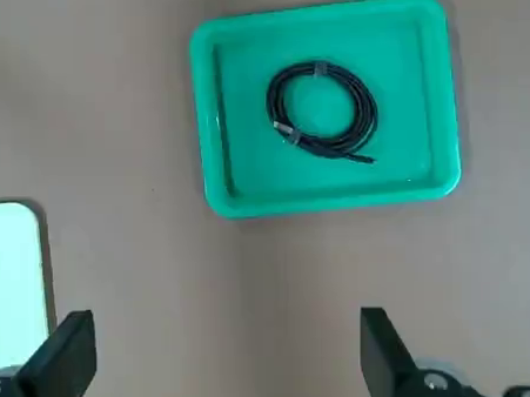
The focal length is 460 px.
(1) Can I get the width of the deep green plastic tray, in cm? Tell me briefly.
Solution: Roughly 33.3 cm.
(2) Compute the depth of the deep green plastic tray in camera coordinates. Report lengths in cm. Answer in a sentence.
Solution: I'd estimate 60.9 cm.
